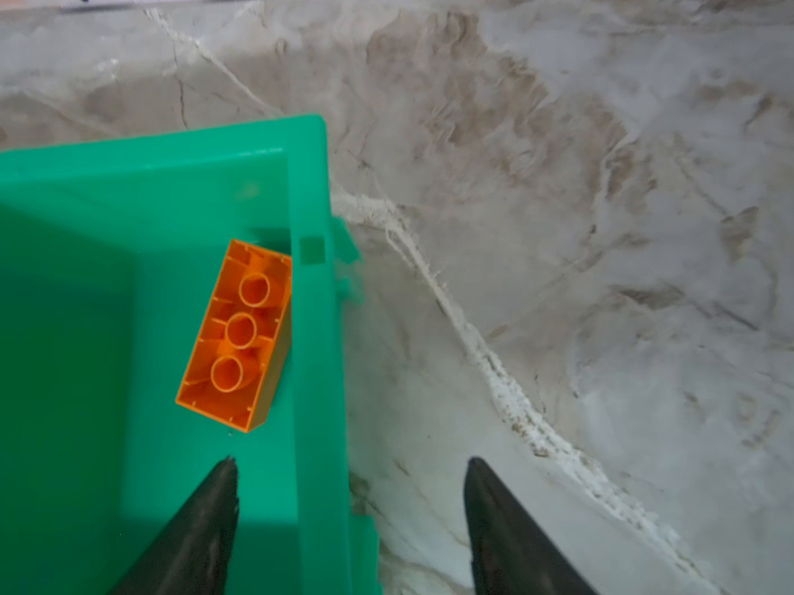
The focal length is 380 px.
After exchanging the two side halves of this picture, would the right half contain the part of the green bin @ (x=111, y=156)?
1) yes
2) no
1
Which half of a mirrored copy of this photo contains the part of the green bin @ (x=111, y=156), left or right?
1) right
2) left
1
